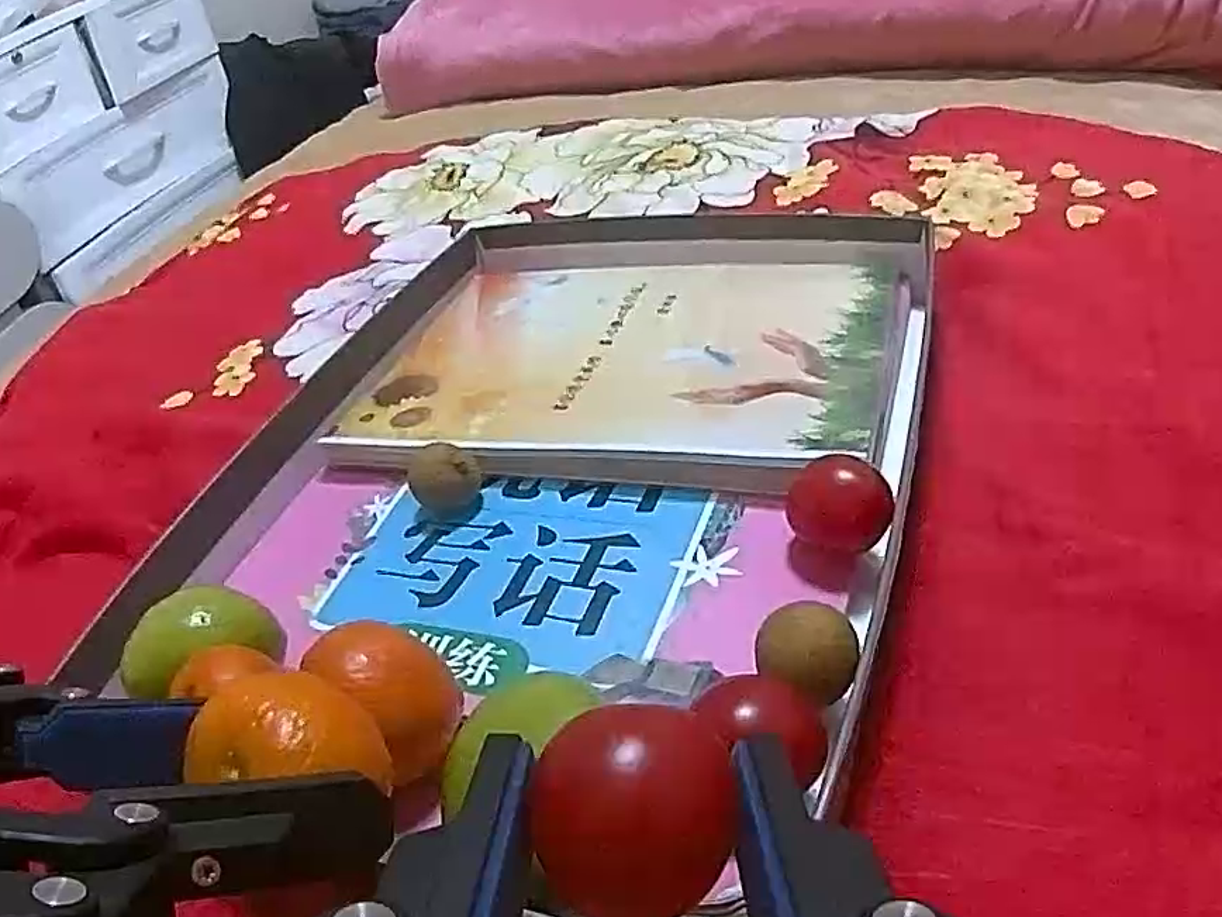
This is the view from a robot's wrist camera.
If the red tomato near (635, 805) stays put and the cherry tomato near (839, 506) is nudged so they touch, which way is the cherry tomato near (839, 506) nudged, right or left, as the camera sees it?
Left
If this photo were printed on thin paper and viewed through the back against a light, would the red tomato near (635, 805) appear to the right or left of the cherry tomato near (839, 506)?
Right
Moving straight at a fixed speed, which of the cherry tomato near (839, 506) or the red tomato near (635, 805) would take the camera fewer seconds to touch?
The red tomato
